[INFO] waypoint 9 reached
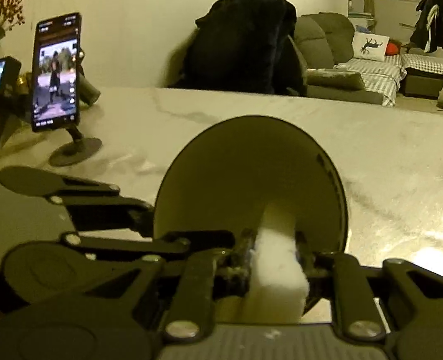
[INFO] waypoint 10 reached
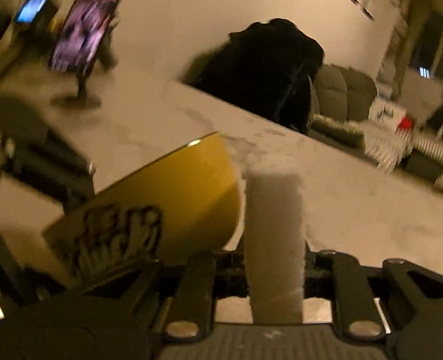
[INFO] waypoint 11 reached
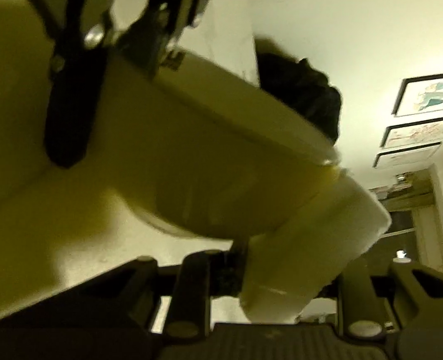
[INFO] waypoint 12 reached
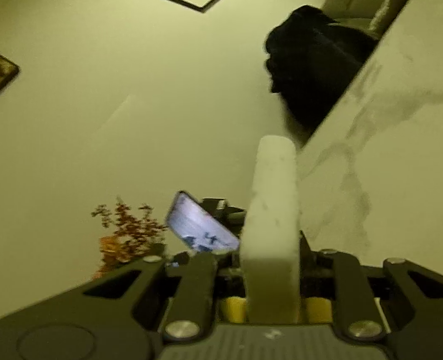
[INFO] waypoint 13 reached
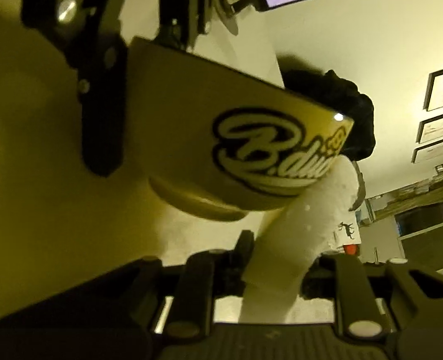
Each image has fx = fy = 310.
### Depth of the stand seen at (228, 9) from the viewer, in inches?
16

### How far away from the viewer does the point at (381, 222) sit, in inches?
163

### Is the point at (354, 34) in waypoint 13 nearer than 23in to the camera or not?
no

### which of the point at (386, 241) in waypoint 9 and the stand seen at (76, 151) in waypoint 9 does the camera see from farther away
stand seen at (76, 151) in waypoint 9

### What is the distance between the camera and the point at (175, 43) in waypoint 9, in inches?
50

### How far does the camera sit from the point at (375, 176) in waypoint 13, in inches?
124

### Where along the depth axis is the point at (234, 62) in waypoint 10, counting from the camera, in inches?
46

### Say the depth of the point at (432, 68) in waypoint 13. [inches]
54

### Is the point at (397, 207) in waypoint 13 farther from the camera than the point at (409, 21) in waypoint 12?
yes

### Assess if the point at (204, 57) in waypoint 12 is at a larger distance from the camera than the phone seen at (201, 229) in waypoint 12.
yes

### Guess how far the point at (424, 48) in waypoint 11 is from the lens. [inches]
47

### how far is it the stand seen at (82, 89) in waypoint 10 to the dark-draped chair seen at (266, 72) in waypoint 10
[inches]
32

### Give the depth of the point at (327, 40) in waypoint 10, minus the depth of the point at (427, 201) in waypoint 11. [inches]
-61

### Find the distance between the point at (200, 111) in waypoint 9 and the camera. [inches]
22

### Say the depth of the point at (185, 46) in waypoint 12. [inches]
57

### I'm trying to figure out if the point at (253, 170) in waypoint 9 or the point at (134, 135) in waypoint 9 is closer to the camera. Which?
point at (253, 170) in waypoint 9

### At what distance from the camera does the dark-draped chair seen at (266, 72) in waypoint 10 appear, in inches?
44

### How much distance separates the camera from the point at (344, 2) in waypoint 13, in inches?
38

